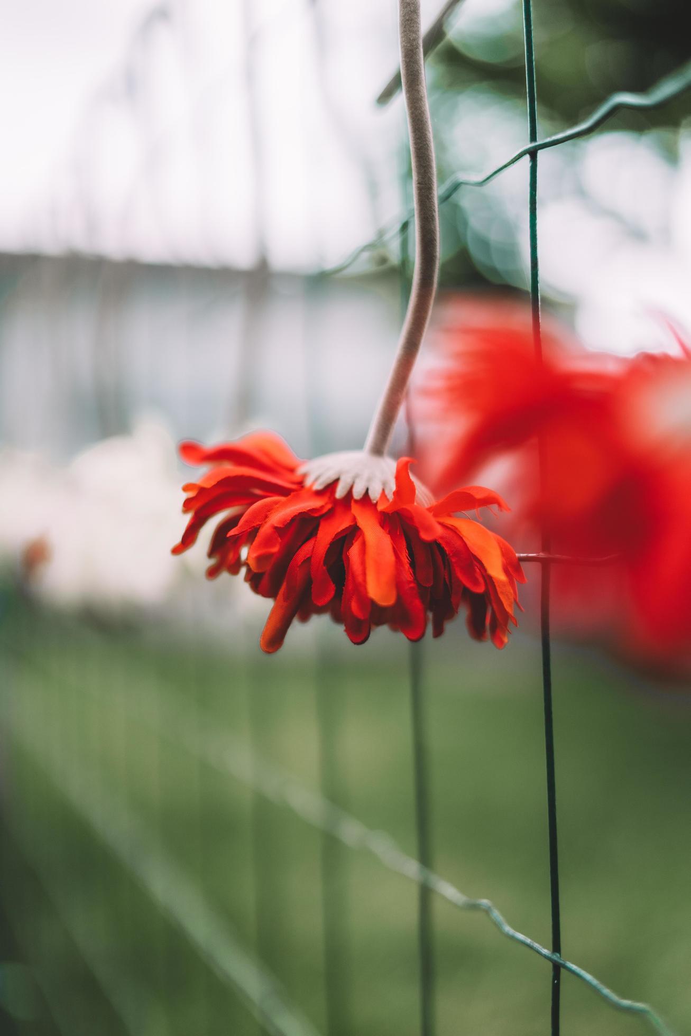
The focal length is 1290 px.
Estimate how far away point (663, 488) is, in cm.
21.7
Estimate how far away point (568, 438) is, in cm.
22.4
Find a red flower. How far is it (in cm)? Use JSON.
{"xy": [350, 547], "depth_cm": 29.2}
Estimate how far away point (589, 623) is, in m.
0.235
